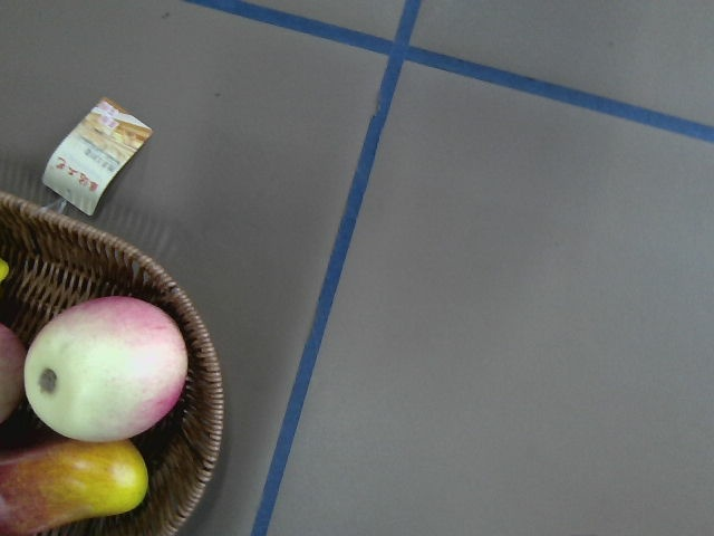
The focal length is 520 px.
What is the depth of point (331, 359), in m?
0.35
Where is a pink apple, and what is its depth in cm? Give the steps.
Position in the image: (107, 363)
Edge pixels: (105, 297), (105, 440)
Span in pixels = 440 - 297 = 143 px
Actual span ≈ 7.9 cm
Depth = focal length × actual span / span in pixels = 520 × 7.9 / 143 = 28.7 cm
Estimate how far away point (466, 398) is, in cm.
34.3
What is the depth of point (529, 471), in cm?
34.2
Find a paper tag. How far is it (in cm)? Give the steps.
Position in the image: (87, 159)
Edge pixels: (63, 195), (125, 112)
Span in pixels = √((125 - 63)² + (195 - 112)²) = 104 px
Actual span ≈ 7.0 cm
Depth = focal length × actual span / span in pixels = 520 × 7.0 / 104 = 35.0 cm
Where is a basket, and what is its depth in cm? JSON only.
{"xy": [65, 262], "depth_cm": 33.9}
